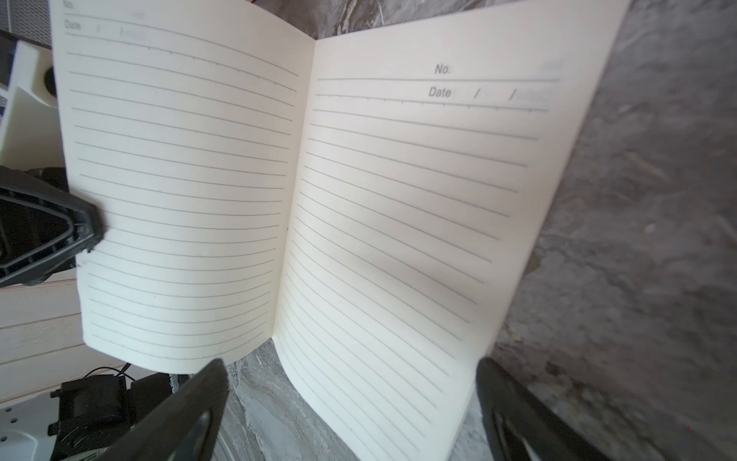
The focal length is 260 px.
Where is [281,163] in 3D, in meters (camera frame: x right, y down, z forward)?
(-0.046, -0.038, 0.163)

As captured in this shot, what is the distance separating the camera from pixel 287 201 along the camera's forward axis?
176 millimetres

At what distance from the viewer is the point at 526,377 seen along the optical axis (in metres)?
0.089

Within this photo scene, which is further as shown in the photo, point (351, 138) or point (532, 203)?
point (351, 138)

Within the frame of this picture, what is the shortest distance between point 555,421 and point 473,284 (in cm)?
4.3

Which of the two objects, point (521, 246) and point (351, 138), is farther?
point (351, 138)

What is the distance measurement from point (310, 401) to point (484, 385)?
0.431 feet

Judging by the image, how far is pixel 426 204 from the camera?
0.366 ft

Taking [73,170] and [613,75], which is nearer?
[613,75]

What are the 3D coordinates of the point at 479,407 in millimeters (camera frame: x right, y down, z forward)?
(49, 65, 100)

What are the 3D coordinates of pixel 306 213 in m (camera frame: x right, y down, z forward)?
(-0.031, -0.008, 0.169)

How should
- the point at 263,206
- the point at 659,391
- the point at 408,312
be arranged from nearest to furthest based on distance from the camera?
1. the point at 659,391
2. the point at 408,312
3. the point at 263,206

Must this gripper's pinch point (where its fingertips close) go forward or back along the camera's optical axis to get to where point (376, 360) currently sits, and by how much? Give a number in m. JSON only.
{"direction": "forward", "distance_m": 0.040}

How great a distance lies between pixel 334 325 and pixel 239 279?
0.068 m

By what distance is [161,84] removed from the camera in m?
0.123

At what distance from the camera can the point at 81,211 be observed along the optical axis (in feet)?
0.427

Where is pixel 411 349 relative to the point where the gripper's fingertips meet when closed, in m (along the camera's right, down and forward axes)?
(0.026, 0.003, 0.025)

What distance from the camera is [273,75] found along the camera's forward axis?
0.471 ft

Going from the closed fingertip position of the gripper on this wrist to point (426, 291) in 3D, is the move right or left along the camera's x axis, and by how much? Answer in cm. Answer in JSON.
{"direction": "right", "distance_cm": 3.1}

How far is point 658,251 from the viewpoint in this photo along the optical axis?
0.220ft

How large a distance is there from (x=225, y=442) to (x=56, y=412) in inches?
8.35

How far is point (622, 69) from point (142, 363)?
0.254 meters

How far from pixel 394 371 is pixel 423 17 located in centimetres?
15.1

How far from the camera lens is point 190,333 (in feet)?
0.531

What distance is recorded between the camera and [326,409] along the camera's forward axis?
16.7 centimetres

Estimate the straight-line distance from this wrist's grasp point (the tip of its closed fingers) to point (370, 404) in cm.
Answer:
5.9

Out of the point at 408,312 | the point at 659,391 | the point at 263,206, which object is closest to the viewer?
the point at 659,391
